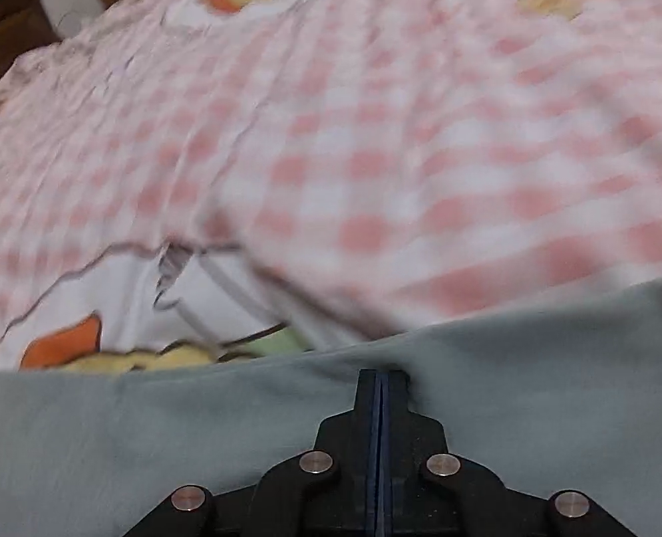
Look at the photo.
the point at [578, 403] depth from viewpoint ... 3.7 inches
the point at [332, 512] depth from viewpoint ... 2.6 inches
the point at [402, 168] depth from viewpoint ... 6.8 inches
